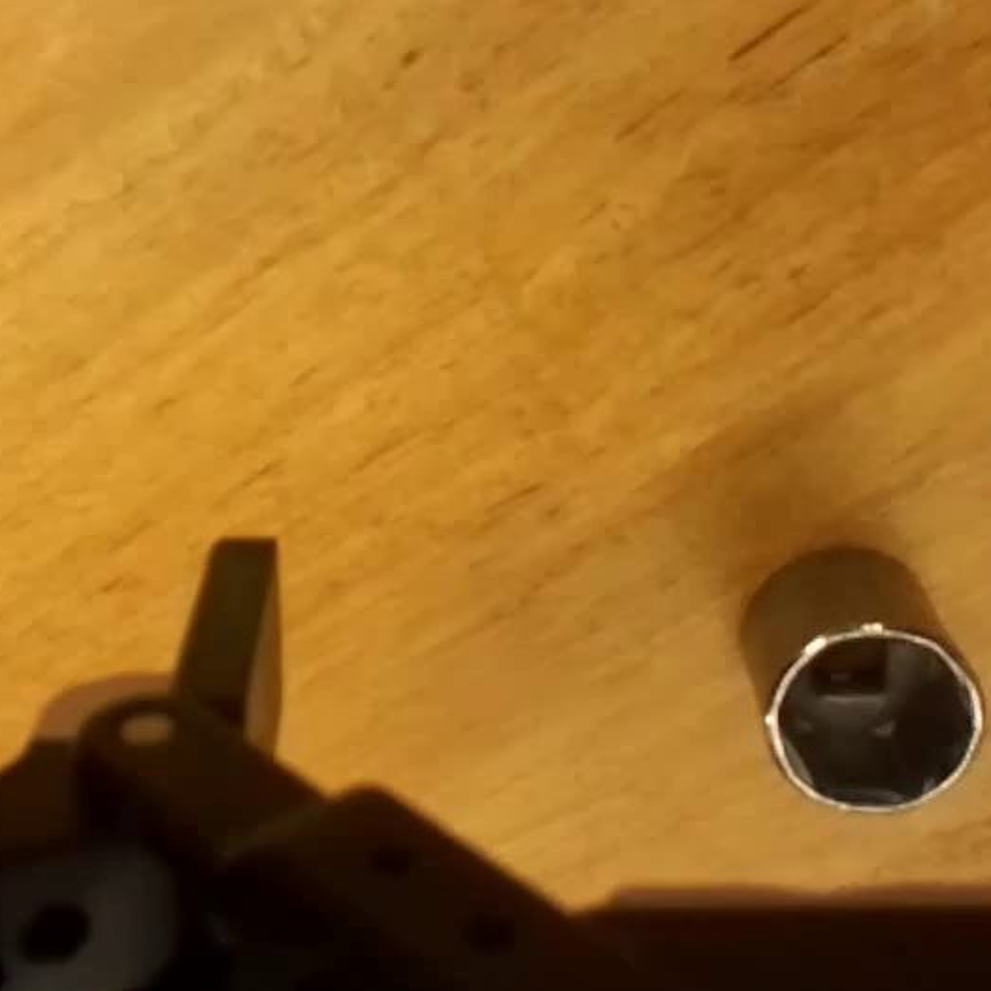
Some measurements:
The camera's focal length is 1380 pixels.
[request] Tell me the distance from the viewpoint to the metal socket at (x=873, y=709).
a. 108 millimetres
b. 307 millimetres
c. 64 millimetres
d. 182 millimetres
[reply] d. 182 millimetres
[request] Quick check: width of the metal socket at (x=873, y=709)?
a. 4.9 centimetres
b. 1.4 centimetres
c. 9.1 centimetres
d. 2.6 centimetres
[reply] d. 2.6 centimetres
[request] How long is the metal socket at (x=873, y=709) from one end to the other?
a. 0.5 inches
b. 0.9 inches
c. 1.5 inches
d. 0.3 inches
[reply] c. 1.5 inches
